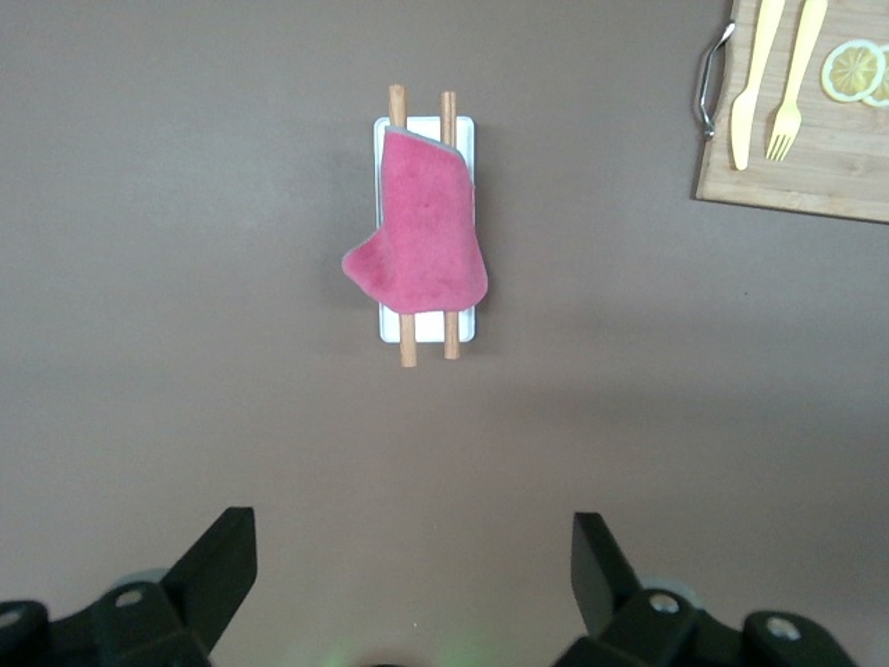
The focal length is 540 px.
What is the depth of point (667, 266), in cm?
60.2
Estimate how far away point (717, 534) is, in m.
0.659
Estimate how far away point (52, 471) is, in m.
0.643
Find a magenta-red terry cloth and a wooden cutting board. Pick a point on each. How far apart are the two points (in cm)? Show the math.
Magenta-red terry cloth: at (421, 264), depth ≈ 47.7 cm
Wooden cutting board: at (835, 170), depth ≈ 56.9 cm
Offset in the image plane ≈ 45.1 cm
Depth offset = 56.9 - 47.7 = 9.2 cm
Total distance = √(offset in the image plane² + depth offset²) = √(45.1² + 9.2²) = 46.0 cm
